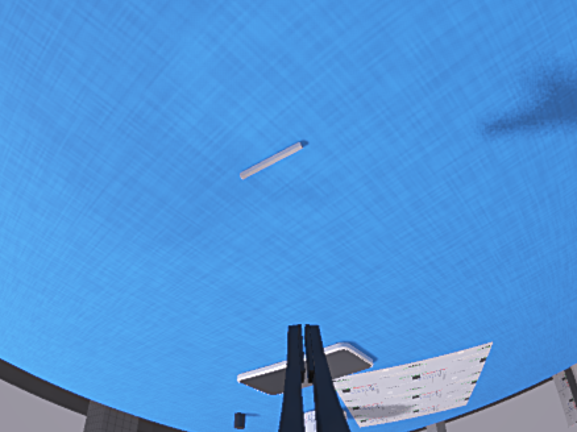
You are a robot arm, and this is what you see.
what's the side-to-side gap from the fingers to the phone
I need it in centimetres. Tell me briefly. About 6 cm right.
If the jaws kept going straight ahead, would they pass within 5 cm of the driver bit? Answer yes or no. yes
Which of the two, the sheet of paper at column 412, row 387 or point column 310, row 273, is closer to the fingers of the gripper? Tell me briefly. Go with point column 310, row 273.
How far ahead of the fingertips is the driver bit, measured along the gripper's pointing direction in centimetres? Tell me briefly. 10 cm ahead.
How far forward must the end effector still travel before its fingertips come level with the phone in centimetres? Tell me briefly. About 15 cm.
